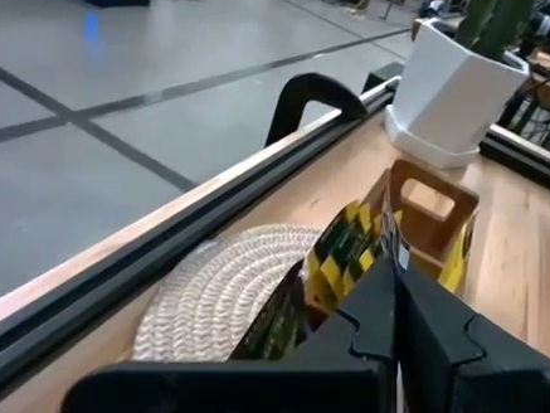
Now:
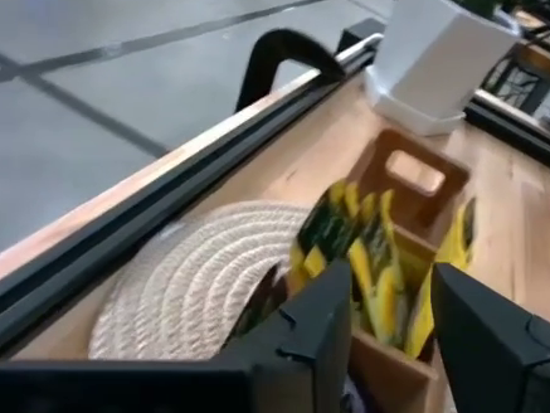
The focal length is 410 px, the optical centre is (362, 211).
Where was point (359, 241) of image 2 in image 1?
[369, 250]
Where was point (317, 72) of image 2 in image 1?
[339, 111]
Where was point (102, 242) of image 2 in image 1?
[146, 255]
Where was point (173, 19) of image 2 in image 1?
[210, 67]
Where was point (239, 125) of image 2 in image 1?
[268, 157]
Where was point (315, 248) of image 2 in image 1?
[330, 257]
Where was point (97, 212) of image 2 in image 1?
[143, 229]
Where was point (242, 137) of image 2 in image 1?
[269, 169]
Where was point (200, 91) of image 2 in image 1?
[233, 132]
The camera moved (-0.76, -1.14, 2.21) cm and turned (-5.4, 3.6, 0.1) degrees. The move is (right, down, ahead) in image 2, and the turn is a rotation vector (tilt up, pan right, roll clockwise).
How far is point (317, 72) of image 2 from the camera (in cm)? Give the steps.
Same point in image 1: (339, 111)
Lens distortion: small
Corrected for the turn = (339, 111) rotated by (5.4, -3.6, -0.1) degrees = (312, 68)
Shift in x = 312 - 317 = -5 px, too small to triangulate
Depth ~ 43.9 cm
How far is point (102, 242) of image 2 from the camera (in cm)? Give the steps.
Same point in image 1: (146, 255)
Lens distortion: small
Corrected for the turn = (146, 255) rotated by (5.4, -3.6, -0.1) degrees = (113, 217)
Shift in y = 217 - 242 = -25 px
Pixels from centre = 217 - 211 = 6 px
Depth = (focal length * move down - pixels from centre * move ahead) / shift = (410 * (-1.14) - 6 * 2.21) / (-25) = (-467.4 - 13.26) / (-25) = -480.66 / (-25) = 19.2 cm
